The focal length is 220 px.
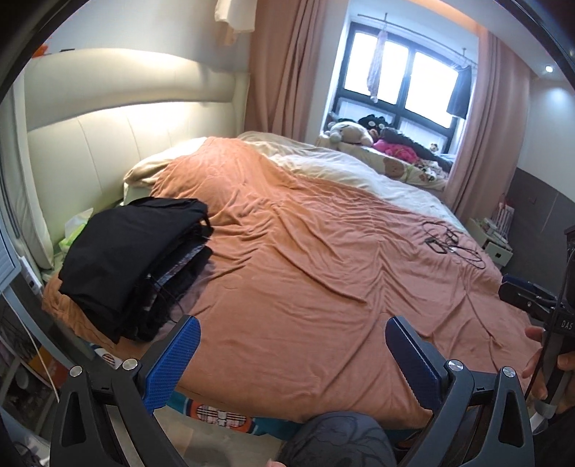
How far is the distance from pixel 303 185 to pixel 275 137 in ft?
2.058

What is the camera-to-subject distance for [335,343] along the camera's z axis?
383 millimetres

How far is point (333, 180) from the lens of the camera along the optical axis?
1148 mm

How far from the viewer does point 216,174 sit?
744mm

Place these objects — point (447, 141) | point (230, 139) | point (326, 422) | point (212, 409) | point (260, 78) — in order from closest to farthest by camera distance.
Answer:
point (326, 422) < point (212, 409) < point (230, 139) < point (260, 78) < point (447, 141)

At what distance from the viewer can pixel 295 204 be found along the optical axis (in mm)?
868

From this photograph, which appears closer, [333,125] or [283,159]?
[283,159]

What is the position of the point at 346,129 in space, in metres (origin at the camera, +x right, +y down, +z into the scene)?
(0.478, -0.864, 1.671)

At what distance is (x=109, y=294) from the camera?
216 millimetres

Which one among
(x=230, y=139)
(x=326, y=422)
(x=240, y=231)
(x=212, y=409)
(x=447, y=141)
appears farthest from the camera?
(x=447, y=141)

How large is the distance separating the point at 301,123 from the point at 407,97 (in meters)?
1.492

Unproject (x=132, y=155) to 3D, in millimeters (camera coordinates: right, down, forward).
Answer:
(-617, -324, 710)

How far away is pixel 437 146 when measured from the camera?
217.0 cm

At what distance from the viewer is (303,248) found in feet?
2.139

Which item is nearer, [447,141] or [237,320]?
[237,320]

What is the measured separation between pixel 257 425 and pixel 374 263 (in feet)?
1.806

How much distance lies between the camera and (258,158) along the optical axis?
3.473 ft

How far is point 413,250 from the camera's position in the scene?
738mm

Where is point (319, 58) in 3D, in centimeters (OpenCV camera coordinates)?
(24.1, -139.4, 137.7)

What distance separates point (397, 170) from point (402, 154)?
7.37 inches

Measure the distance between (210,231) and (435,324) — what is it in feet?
1.970

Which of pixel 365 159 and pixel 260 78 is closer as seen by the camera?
pixel 260 78

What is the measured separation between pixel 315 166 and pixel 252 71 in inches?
41.08
